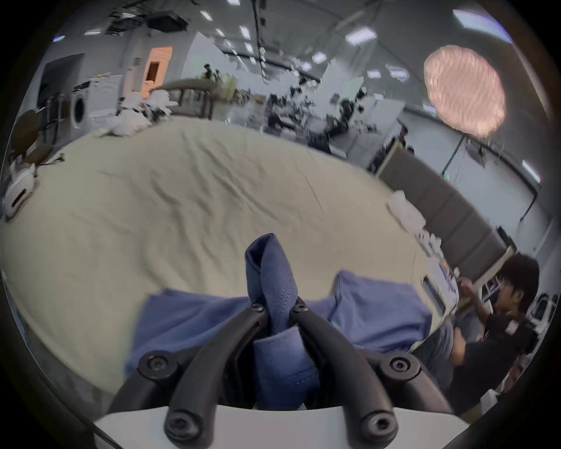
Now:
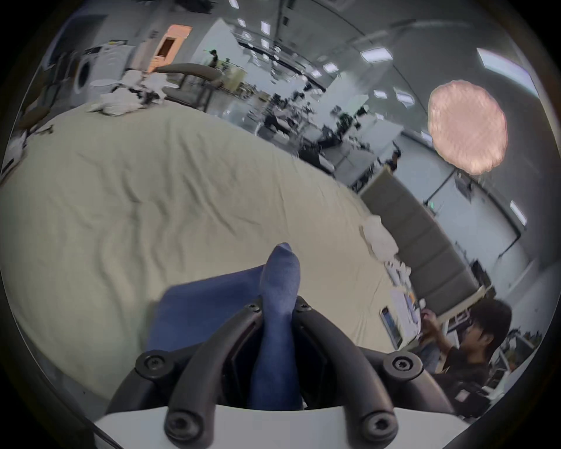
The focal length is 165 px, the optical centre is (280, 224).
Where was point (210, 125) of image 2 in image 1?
[224, 130]
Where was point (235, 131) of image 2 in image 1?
[248, 133]
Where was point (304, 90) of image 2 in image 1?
[300, 85]
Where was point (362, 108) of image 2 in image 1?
[360, 91]
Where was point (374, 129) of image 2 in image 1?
[376, 109]
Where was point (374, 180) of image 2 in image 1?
[389, 158]
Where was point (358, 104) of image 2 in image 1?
[355, 88]
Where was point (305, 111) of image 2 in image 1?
[304, 105]
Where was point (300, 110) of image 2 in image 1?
[300, 105]
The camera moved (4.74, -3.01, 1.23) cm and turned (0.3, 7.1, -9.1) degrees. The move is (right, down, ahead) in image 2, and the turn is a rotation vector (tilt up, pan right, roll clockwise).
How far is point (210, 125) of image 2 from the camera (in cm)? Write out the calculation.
In image 1: (224, 130)
Lens distortion: too large to triangulate
Estimated depth ≈ 66.3 cm
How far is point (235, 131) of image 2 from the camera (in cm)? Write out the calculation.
In image 1: (248, 133)
Lens distortion: too large to triangulate
Estimated depth ≈ 77.5 cm
